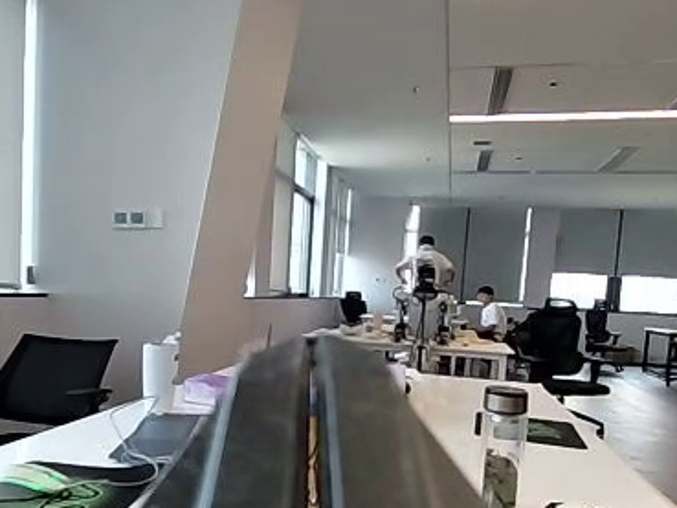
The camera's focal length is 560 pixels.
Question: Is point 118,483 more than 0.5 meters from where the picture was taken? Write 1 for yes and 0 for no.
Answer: 1

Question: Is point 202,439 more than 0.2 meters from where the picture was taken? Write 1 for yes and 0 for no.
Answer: 0

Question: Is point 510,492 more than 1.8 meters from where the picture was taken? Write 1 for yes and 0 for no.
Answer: 0

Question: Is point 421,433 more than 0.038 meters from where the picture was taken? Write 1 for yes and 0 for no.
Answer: 1

